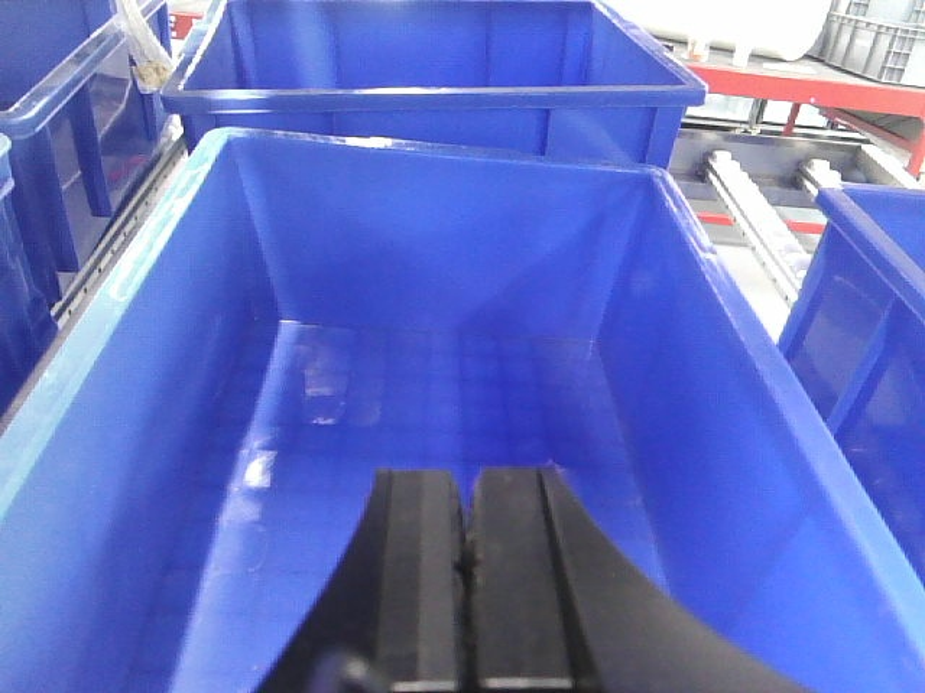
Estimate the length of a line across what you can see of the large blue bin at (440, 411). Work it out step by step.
True size ≈ 35.1 cm
Edge pixels: (19, 411), (814, 411)
Size in the image = 814 - 19 = 795 px
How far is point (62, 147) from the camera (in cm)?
61.8
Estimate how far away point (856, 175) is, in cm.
110.8
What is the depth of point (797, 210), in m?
1.088
